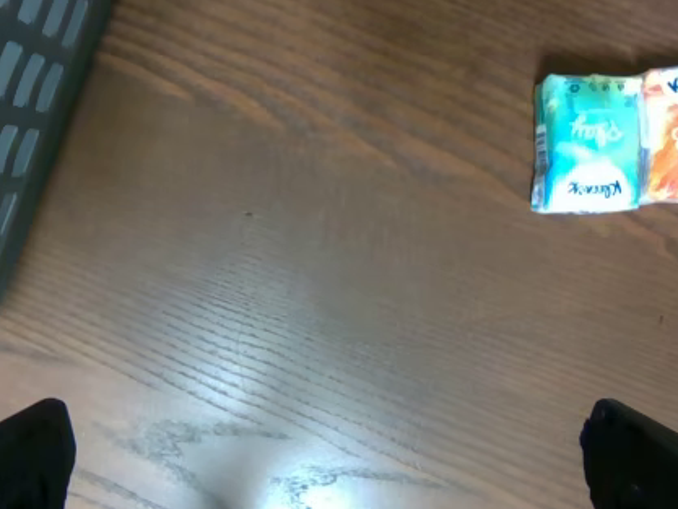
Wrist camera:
1. distance from camera to point <501, 482>?
0.341m
2. Okay, point <52, 413> versus point <114, 423>: which one's closer to the camera?
point <52, 413>
3. how far away is point <612, 303> from the camera in this shot
0.328m
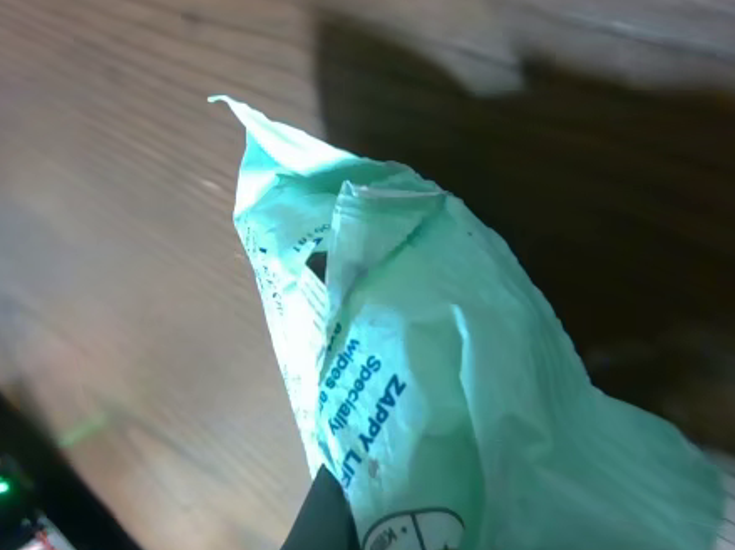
4. distance from camera to point <668, 283>?
0.068m
5. Okay, point <196, 69> versus point <551, 132>: which one's closer to the camera?
point <551, 132>
6. how far away is point <489, 147> from the camera in this shot
0.077m
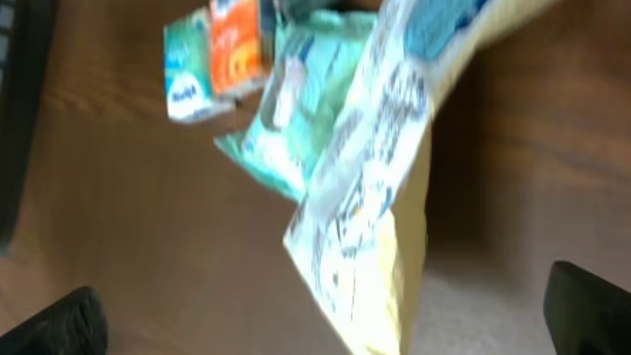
7. distance from camera to point <483, 156>?
0.241m
8. Okay, point <434, 259> versus point <326, 219>: which one's closer to the camera?
point <326, 219>
9. how far away is point <88, 213> from the camera in this shot
0.455m
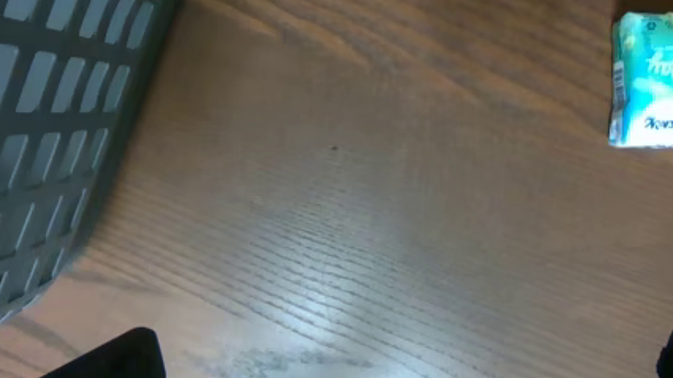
10. distance from camera to point <458, 177>?
0.317m
11. Okay, point <363, 361> versus point <623, 5>: which one's closer to the camera?
point <623, 5>
12. how far away is point <347, 211> from the camera in this shot
0.332m
